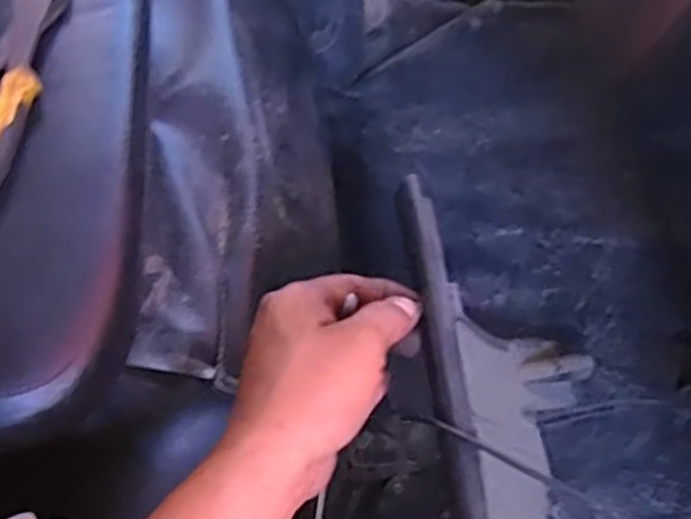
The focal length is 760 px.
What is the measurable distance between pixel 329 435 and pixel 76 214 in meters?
0.170

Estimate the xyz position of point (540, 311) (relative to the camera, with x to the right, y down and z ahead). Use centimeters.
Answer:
(16.8, 5.5, 76.9)

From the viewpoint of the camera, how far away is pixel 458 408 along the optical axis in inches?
15.13

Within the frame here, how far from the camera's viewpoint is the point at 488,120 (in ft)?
2.748

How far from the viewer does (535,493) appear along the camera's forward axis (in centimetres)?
61.0

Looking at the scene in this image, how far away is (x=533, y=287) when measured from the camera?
0.778m

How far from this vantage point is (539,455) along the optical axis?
2.085ft

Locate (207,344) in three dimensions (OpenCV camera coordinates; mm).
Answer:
(-85, 52, 463)

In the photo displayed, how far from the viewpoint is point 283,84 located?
594 millimetres

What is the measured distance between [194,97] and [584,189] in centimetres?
44.3

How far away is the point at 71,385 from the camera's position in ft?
1.160

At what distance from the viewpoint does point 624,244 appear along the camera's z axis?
807 mm

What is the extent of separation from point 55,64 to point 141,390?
191 mm

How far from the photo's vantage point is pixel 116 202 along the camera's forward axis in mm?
393

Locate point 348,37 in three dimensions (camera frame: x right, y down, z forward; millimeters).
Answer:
(-8, -202, 789)

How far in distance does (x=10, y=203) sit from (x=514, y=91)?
61.7cm
